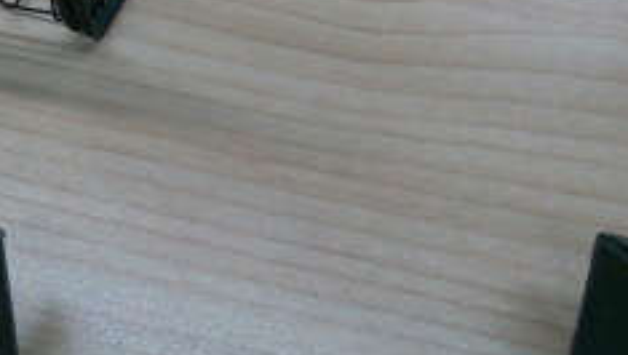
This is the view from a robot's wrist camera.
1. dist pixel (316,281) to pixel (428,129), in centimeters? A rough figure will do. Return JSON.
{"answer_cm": 4}
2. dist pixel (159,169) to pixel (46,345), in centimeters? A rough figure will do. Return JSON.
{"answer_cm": 4}
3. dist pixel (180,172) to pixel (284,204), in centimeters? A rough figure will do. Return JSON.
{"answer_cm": 2}
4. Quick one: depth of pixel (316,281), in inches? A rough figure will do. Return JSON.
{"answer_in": 4}
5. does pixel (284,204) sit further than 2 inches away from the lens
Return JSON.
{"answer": true}
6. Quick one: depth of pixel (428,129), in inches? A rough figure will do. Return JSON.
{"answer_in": 5}
